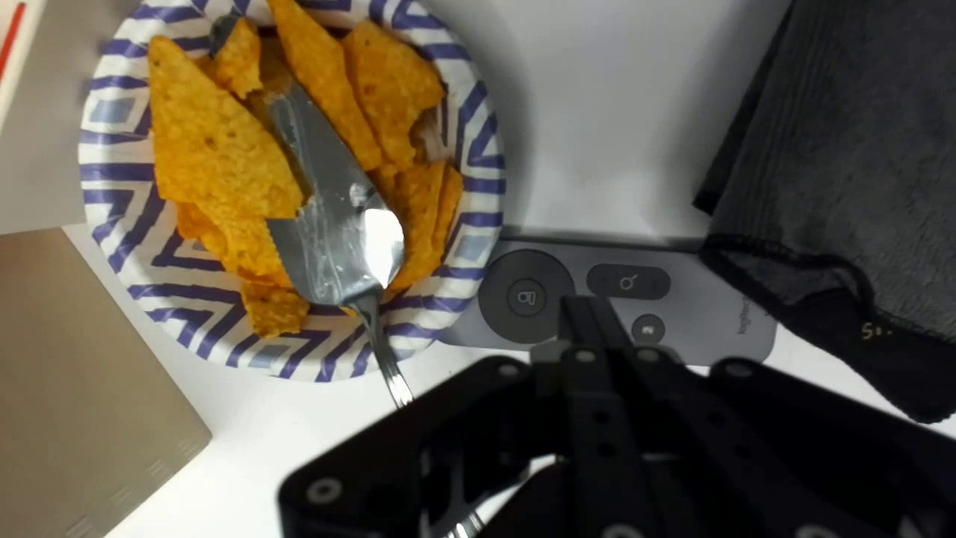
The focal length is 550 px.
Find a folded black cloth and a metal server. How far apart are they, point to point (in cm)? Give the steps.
Folded black cloth: at (844, 150), depth ≈ 17.5 cm
Metal server: at (336, 225), depth ≈ 20.0 cm
Gap in the image plane ≈ 17.0 cm
Depth gap = 20.0 - 17.5 = 2.5 cm
Straight-line distance = √(gap in the image plane² + depth gap²) = √(17.0² + 2.5²) = 17.2 cm
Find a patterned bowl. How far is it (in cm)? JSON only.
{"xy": [482, 187], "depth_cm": 18.5}
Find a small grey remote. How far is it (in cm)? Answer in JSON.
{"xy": [702, 306], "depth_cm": 21.6}
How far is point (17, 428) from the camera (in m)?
0.180
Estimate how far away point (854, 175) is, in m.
0.188
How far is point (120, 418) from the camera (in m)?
0.214
